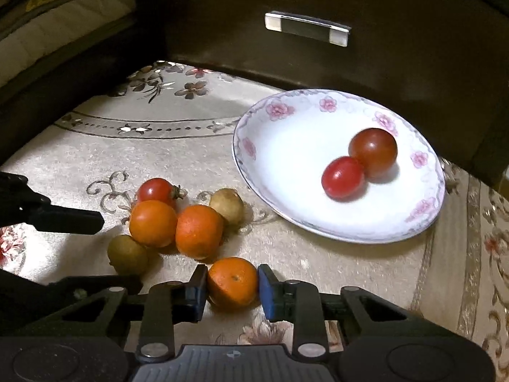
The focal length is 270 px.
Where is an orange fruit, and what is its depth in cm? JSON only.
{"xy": [152, 220], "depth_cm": 15.7}
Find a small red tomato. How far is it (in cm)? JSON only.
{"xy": [342, 178], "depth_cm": 17.9}
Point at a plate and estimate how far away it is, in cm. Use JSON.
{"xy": [292, 134], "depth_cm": 23.9}
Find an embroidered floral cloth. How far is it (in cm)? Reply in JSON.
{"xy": [168, 122], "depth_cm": 27.0}
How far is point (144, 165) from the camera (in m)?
0.231
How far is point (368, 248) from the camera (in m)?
0.174
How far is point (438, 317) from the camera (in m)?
0.134
